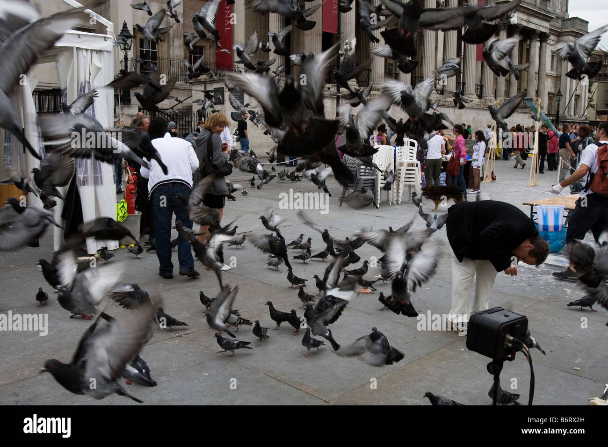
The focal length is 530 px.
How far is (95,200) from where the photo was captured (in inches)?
328

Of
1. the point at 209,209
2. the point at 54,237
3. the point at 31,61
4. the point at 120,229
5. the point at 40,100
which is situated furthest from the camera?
the point at 40,100

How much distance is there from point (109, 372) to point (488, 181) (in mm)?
18679

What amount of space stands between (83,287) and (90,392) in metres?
1.81

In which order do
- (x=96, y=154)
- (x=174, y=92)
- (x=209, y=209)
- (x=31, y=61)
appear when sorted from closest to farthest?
(x=31, y=61)
(x=96, y=154)
(x=209, y=209)
(x=174, y=92)

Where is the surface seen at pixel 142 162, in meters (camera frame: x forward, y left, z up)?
(5.15, 1.57, 0.59)

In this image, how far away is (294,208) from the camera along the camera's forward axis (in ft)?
44.1

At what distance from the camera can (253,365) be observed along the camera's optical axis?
15.6 feet

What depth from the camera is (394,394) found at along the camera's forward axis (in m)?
4.23

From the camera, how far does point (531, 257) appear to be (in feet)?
14.6

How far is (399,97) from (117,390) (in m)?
4.07

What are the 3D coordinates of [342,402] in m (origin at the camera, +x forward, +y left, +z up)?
(4.11, -0.30, -1.39)

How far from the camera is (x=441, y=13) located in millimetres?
4398

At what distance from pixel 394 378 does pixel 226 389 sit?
1.43m

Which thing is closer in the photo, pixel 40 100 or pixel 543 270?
pixel 543 270

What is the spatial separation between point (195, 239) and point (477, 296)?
3.02m

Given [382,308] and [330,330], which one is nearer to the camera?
[330,330]

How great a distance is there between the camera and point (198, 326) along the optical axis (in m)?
5.68

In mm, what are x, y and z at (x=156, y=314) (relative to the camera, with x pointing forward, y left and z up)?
(5367, 1502, -931)

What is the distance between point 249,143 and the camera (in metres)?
22.4

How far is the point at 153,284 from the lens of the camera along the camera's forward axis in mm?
7145

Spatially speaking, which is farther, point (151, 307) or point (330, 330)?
point (330, 330)

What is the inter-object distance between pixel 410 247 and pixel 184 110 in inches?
901
